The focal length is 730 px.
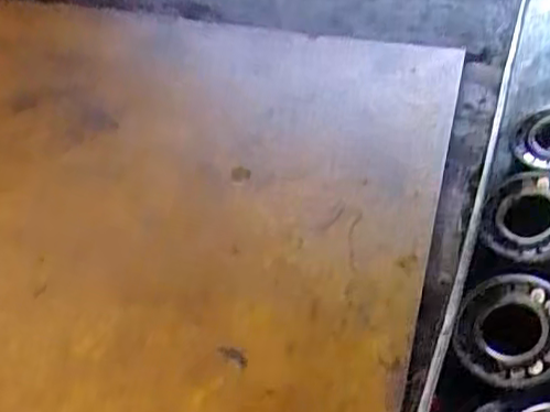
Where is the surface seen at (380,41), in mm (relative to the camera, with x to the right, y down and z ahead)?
(203, -316, 1401)

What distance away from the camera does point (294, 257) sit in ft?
3.200

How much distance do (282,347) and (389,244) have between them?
0.204m

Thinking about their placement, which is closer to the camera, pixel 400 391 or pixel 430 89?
pixel 400 391

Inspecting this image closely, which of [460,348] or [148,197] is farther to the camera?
[148,197]

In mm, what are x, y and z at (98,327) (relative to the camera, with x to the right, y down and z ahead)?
(-221, 153, 931)

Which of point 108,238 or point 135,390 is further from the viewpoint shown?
point 108,238

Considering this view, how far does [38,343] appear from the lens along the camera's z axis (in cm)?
95.0

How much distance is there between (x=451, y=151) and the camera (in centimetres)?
101.0

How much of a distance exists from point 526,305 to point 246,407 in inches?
13.38

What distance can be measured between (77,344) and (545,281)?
56.5 centimetres

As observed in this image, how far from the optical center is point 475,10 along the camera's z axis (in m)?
1.454

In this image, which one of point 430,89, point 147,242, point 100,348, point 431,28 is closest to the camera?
point 100,348

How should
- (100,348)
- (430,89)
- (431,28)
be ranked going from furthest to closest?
(431,28), (430,89), (100,348)

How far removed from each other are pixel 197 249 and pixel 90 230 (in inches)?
9.44

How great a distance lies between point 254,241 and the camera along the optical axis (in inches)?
40.91

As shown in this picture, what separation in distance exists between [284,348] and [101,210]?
460 mm

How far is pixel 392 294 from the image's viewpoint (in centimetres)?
90.3

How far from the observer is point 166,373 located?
864 mm

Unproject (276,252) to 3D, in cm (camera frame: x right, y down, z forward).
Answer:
(0.2, 6.5, 101.6)

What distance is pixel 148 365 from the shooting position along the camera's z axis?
0.875 meters

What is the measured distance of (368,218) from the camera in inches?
38.20

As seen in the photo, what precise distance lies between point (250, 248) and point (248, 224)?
0.035m
